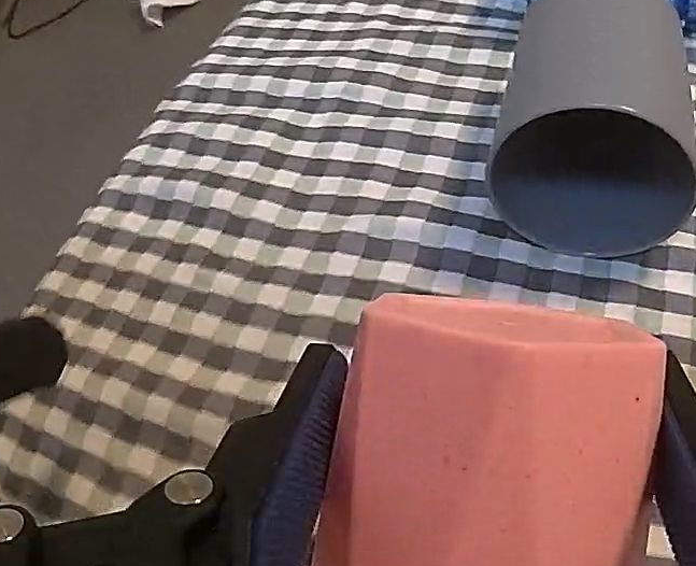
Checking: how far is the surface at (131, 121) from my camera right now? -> about 67.0 cm
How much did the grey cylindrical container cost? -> The photo can't tell its price.
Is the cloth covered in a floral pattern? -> No, it's checkered.
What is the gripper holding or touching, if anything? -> The gripper is holding a pink faceted object that looks like a cup or pot.
